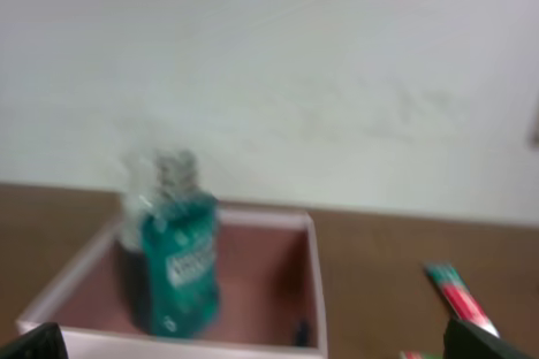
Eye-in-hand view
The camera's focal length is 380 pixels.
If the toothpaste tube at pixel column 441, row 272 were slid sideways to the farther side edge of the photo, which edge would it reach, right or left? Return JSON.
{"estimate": "left"}

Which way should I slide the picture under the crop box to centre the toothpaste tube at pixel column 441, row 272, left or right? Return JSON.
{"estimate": "left"}

